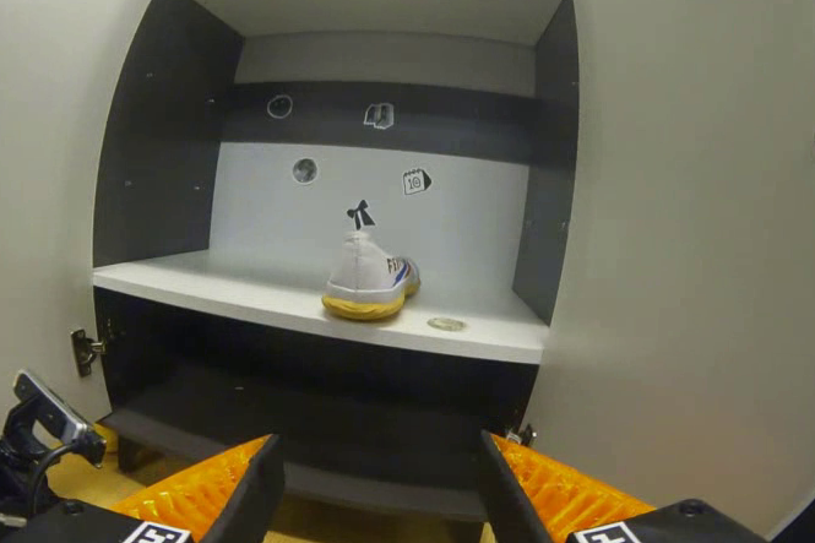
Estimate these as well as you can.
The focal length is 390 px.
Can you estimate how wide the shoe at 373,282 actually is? Approx. 6.6 centimetres.
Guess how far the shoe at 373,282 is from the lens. Approx. 30.4 centimetres.
